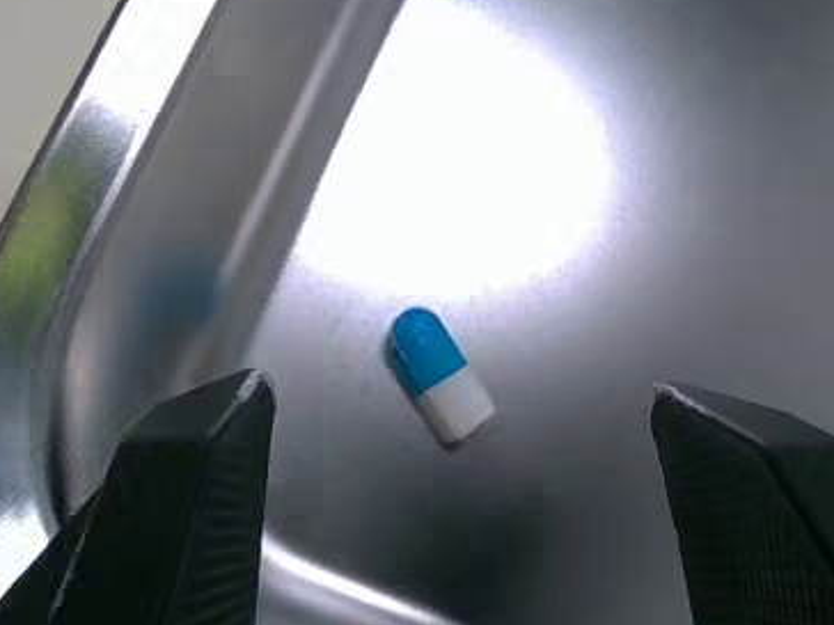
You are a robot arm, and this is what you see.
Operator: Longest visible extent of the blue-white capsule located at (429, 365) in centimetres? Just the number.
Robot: 1.9
